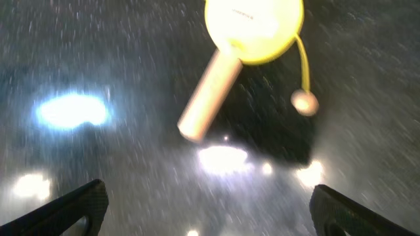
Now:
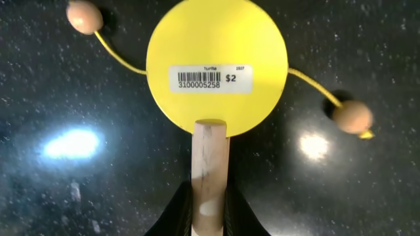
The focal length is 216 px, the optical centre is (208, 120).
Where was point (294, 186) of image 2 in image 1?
[258, 120]
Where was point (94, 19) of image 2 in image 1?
out of view
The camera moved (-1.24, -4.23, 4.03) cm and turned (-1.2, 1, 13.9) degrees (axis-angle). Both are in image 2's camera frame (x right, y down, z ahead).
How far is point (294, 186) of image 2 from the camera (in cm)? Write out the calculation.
In image 1: (258, 120)
Lens distortion: small
Without the rotation = (258, 120) rotated by (1.2, -1, -13.9) degrees = (252, 104)
Shift in y = 104 - 186 = -82 px
Pixels from centre = 104 - 120 = -16 px
Depth = (focal length * move down - pixels from centre * move ahead) / shift = (216 * (-4.23) - (-16) * 4.03) / (-82) = (-913.68 - (-64.48)) / (-82) = -849.2 / (-82) = 10.4 cm
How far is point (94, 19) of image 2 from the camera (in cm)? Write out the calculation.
In image 1: out of view, so can't triangulate
Depth by eye ~ 8.9 cm
